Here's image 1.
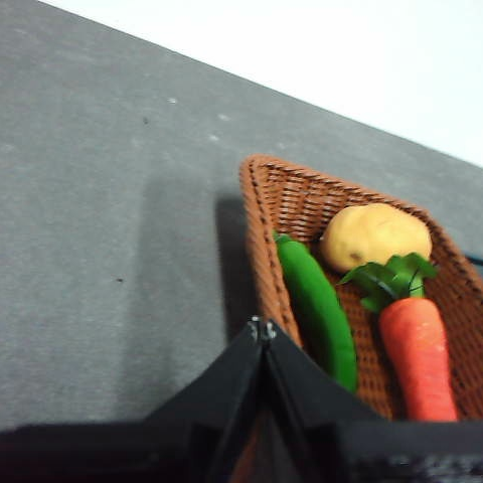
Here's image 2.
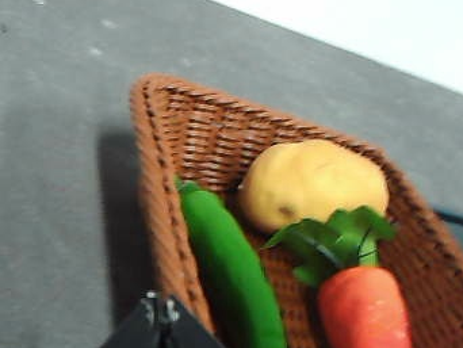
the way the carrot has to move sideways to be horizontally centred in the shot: left.
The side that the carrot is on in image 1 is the right.
